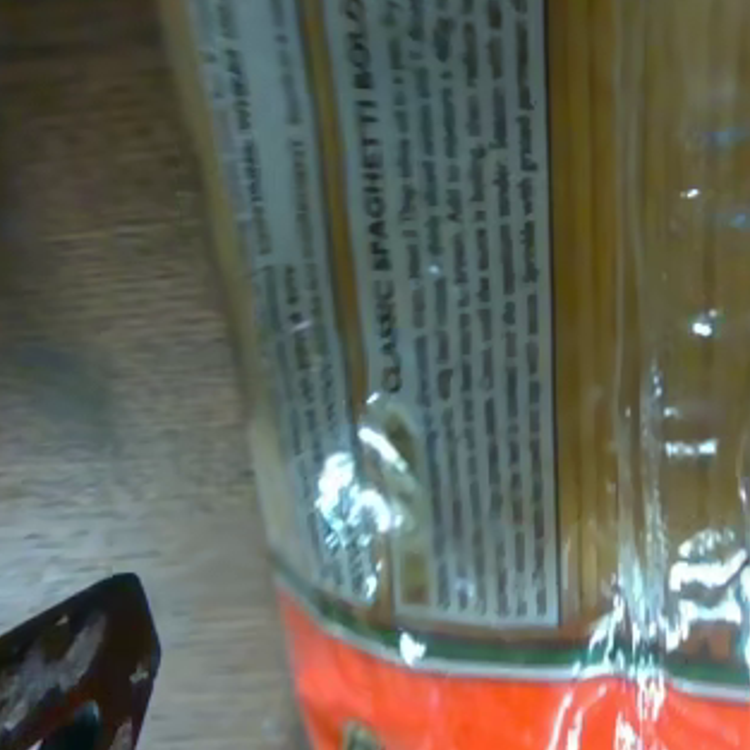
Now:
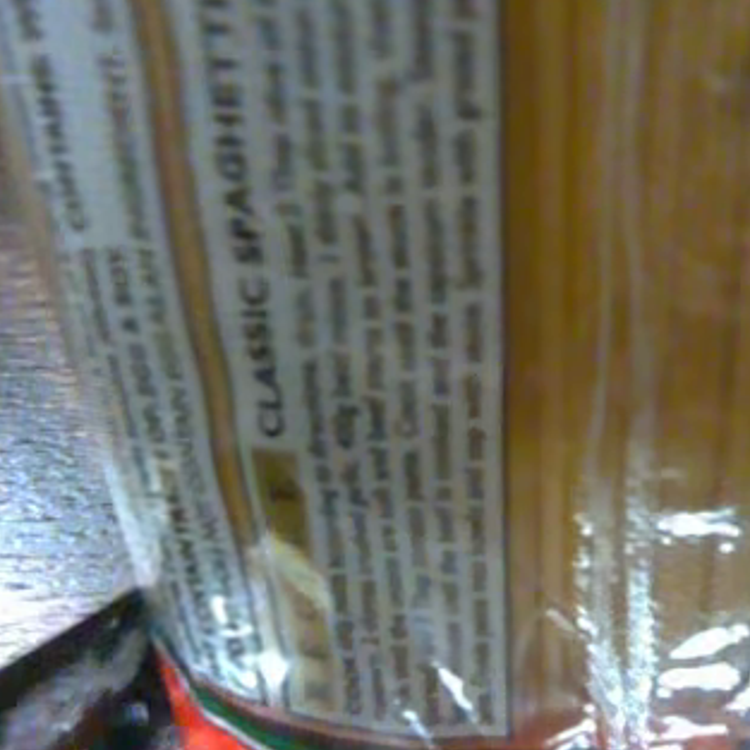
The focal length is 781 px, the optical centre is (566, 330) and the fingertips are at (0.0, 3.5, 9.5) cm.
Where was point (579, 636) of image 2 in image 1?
[609, 541]
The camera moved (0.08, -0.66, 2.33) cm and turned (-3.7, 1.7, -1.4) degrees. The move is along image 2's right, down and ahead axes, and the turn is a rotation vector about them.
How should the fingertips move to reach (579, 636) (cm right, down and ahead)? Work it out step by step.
Same point in image 1: (609, 541)
Lens distortion: small
With the camera's turn undone = (609, 541) rotated by (3.7, -1.7, 1.4) degrees = (581, 488)
Disparity in y = 488 − 636 = -148 px
Pixels from centre = 488 − 330 = 158 px
Depth = (focal length × move down − pixels from centre × move ahead) / disparity = (781 × (-0.66) − 158 × 2.33) / (-148) = (-515.46 − 368.14) / (-148) = -883.6 / (-148) = 6.0 cm
Right of the camera = (x − centre x) × depth / focal length = (579 − 566) × 6.0 / 781 = 0.1 cm
Down from the camera = (y − centre y) × depth / focal length = (636 − 330) × 6.0 / 781 = 2.4 cm
Offset = (right, down, depth) − fingertips = (0.1, 2.4, 6.0) − (0.0, 3.5, 9.5) = (0.1, -1.1, -3.5) cm
Between the fingers? no
